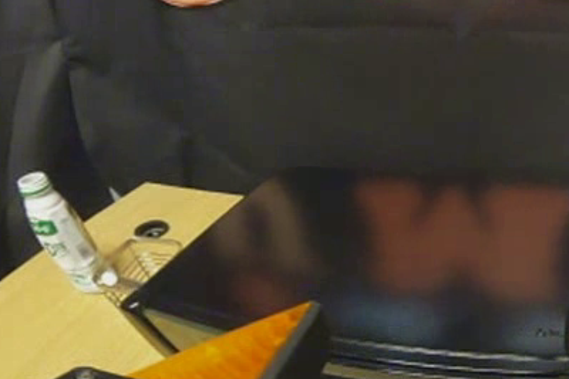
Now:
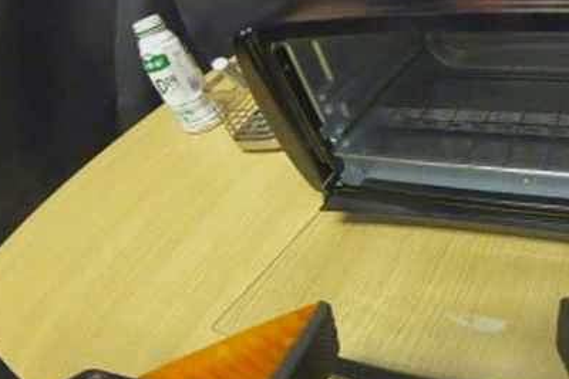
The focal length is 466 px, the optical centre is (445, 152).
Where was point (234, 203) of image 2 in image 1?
out of view
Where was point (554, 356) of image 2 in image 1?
out of view
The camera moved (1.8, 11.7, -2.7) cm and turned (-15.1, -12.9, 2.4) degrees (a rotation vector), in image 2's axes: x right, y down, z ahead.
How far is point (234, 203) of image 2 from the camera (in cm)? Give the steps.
Match in image 1: out of view, so can't triangulate
Depth by eye ≈ 44.4 cm
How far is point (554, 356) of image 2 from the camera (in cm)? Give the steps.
Match in image 1: out of view, so can't triangulate
Depth by eye ≈ 25.3 cm
